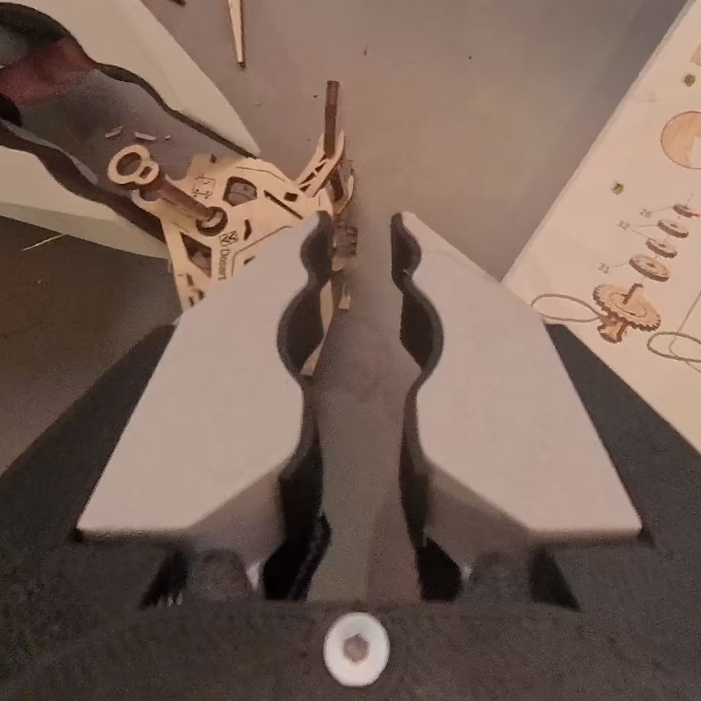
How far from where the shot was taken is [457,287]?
10.2cm

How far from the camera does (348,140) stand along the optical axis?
0.214 m

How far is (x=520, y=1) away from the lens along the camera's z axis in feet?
0.687

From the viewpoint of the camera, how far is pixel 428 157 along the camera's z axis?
205mm

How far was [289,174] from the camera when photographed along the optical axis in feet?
0.711

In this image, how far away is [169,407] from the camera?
0.081 meters

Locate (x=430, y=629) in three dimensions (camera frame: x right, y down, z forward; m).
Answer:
(0.008, 0.025, 0.055)

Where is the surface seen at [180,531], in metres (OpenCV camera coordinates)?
(-0.019, 0.020, 0.067)

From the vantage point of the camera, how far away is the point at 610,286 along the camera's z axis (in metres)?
0.161

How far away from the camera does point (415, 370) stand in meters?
0.189

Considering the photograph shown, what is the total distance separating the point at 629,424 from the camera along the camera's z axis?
78 millimetres

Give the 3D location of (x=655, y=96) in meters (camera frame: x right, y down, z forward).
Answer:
(0.100, -0.083, 0.166)
